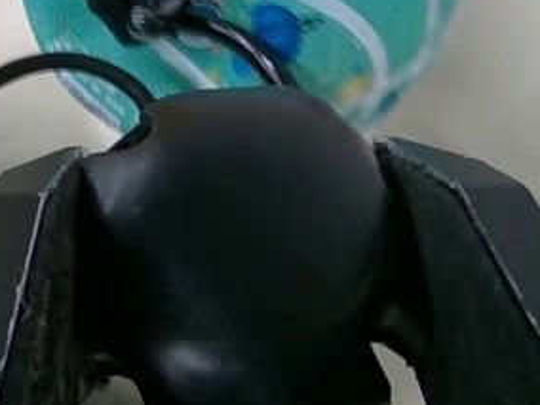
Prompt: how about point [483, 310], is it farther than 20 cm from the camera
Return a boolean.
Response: False

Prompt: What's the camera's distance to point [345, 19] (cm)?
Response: About 21.8 cm from the camera.

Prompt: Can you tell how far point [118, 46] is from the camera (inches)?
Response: The depth is 10.2 in.

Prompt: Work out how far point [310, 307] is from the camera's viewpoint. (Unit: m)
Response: Somewhere near 0.079 m.

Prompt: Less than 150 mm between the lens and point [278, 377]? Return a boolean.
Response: True

